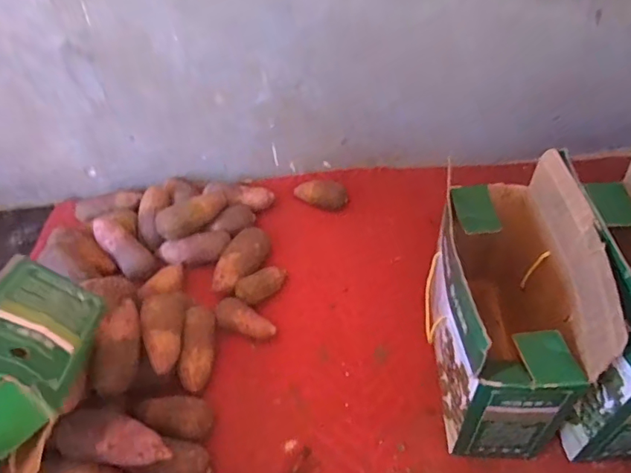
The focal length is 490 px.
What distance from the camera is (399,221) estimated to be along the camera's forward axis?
3.598 ft

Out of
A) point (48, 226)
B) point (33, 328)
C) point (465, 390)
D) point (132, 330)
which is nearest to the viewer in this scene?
point (33, 328)

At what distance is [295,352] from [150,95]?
2.010ft

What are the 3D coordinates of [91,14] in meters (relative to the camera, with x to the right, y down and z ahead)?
(-0.416, -0.412, 0.912)

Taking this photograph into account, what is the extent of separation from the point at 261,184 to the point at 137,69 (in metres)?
0.368

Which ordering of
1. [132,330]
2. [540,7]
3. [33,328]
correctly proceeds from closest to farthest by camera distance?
[33,328], [132,330], [540,7]

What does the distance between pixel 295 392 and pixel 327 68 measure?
63.7 cm

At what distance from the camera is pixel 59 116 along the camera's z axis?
1044 millimetres

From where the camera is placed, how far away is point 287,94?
1.053 meters

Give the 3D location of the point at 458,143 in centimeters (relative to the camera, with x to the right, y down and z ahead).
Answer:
(33.6, -21.7, 115.2)

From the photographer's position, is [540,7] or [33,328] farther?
[540,7]

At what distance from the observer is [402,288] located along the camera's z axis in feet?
3.198

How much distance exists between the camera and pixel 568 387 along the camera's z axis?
23.42 inches

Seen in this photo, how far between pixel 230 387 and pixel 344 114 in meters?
0.613

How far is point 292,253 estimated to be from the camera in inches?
41.73

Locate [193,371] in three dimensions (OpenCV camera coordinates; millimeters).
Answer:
(-215, 238, 864)

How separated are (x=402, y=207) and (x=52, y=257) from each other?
75.1cm

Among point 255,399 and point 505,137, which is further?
point 505,137

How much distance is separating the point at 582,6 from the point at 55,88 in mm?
1050

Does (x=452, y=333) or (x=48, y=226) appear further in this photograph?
(x=48, y=226)

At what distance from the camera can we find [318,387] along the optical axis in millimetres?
874

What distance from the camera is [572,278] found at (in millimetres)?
673

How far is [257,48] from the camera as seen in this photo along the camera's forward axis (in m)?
0.986
